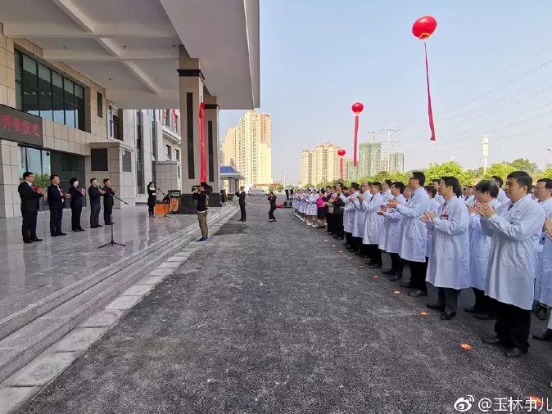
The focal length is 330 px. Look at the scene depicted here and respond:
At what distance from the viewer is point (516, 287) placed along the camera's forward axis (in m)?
3.22

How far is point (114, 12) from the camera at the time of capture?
38.1 ft

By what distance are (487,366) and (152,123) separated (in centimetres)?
3341

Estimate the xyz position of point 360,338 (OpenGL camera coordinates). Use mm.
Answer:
(890, -1381, -3433)

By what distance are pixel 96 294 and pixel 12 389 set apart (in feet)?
6.15

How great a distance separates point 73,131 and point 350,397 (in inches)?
747

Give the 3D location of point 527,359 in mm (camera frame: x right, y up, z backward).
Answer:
(2374, -1445, -3093)

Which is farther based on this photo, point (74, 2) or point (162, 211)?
point (162, 211)

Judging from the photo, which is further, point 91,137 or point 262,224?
point 91,137

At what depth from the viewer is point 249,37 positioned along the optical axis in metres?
12.8

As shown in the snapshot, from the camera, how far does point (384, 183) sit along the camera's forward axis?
8482 millimetres

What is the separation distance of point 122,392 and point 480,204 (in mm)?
3632

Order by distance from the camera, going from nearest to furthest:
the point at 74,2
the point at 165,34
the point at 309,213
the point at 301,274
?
the point at 301,274
the point at 74,2
the point at 165,34
the point at 309,213

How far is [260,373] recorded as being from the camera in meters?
2.77

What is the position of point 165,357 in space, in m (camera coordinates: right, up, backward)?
(-1.03, -1.40, -3.04)

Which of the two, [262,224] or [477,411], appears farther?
[262,224]

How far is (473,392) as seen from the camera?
256 cm

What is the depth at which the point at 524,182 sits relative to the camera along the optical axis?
3.27 metres

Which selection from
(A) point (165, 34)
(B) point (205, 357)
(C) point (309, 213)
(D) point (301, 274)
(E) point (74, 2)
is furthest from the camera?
(C) point (309, 213)

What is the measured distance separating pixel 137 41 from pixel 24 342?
14.2 metres

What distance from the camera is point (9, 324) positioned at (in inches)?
126

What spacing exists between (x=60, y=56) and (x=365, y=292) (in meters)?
17.0

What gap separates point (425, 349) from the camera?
3222 millimetres
